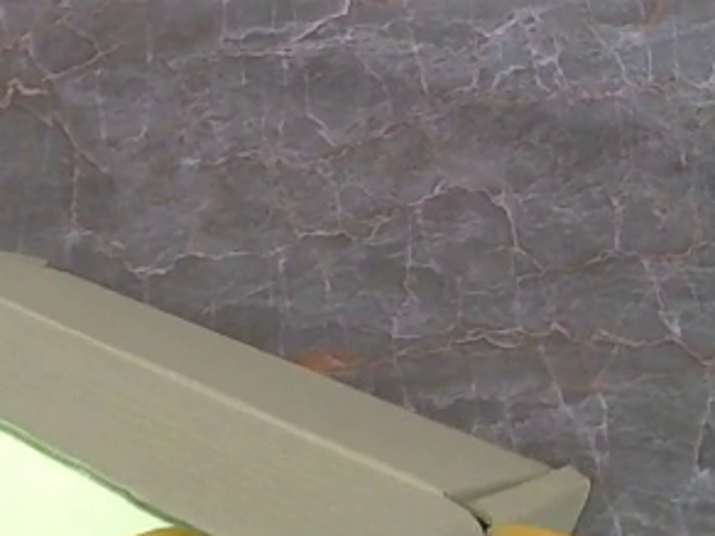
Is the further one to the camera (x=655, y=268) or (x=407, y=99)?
(x=407, y=99)

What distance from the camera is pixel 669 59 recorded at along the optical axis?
0.224 m

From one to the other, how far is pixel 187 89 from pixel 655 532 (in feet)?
0.534

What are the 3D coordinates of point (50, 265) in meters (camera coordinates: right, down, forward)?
(-0.085, -0.001, 0.263)

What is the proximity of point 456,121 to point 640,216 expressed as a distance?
1.99 inches

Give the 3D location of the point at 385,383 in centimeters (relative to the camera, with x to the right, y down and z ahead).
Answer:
(0.7, 2.7, 22.9)

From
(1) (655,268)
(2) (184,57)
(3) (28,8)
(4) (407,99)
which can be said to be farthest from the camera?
(3) (28,8)

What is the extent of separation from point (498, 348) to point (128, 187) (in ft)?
0.364

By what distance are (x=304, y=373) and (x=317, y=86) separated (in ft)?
0.247

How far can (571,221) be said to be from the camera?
224 mm

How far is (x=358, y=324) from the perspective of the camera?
0.768ft

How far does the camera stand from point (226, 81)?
0.260 m

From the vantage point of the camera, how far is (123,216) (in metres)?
0.260

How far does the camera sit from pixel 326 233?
0.241m

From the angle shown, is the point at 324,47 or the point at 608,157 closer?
the point at 608,157

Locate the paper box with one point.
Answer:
(118, 390)

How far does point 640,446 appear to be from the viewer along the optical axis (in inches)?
8.24

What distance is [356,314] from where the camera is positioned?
235mm
